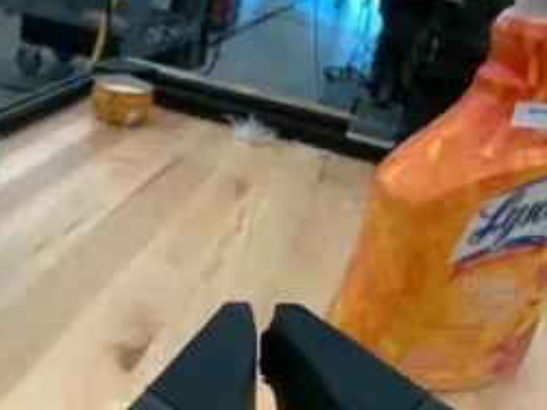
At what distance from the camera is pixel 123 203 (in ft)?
1.810

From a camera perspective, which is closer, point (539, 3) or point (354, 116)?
point (539, 3)

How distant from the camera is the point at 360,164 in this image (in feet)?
2.472

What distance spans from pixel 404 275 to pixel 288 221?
0.718 feet

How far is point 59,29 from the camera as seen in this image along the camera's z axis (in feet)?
10.450

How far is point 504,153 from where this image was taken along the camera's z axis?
1.182 feet

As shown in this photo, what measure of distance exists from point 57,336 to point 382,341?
0.179 m

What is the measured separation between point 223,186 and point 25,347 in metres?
0.292

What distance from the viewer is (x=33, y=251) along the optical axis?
0.455 meters

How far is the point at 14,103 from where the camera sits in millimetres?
661

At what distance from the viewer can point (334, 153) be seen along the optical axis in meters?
0.767

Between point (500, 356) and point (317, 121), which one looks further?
point (317, 121)

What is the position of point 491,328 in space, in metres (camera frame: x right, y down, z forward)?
(0.121, 0.069, 0.408)

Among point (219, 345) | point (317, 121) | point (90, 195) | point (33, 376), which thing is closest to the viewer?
point (219, 345)

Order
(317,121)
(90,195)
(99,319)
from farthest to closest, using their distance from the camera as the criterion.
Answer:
(317,121) → (90,195) → (99,319)

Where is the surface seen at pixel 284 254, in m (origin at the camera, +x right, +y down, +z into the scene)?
(0.006, 0.037, 0.530)

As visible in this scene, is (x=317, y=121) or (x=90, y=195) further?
(x=317, y=121)

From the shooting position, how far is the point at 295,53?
350.7 centimetres

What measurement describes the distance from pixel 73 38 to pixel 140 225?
113.13 inches

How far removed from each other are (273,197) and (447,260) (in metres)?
0.270

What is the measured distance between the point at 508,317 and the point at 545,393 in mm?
64

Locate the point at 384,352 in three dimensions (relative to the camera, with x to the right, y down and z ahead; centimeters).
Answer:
(6.1, 8.2, 40.0)

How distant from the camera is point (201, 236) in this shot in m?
0.528
